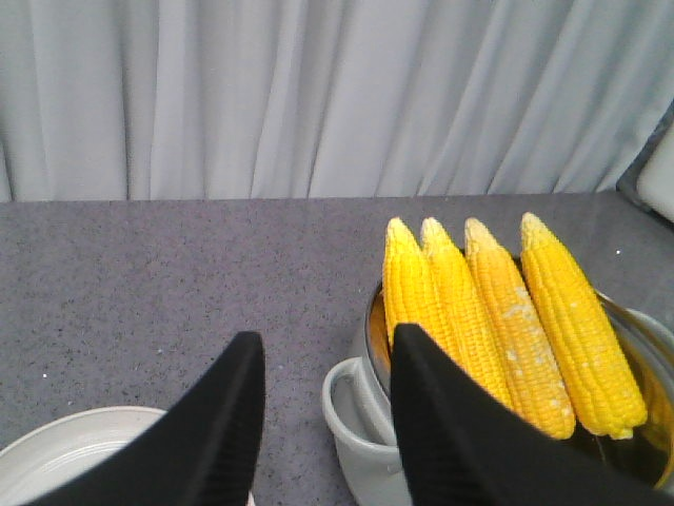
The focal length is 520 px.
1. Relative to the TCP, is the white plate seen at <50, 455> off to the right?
no
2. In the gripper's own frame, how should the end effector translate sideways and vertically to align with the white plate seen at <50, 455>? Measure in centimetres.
left: 19.3, down: 21.6
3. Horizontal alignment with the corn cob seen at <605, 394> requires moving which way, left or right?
right
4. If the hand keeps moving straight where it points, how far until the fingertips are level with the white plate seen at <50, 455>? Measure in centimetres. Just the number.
19.3
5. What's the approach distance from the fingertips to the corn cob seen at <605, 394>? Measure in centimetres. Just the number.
20.0
